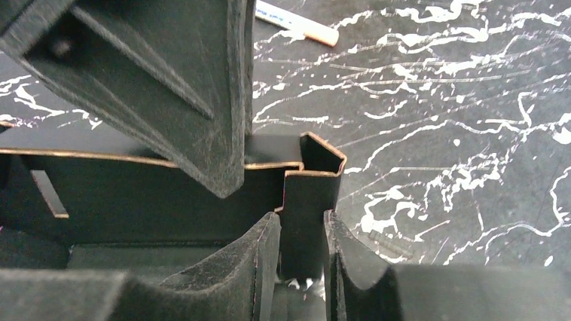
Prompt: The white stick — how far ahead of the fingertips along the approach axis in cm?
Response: about 22.3 centimetres

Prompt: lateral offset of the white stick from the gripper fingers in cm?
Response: left by 2.9 centimetres

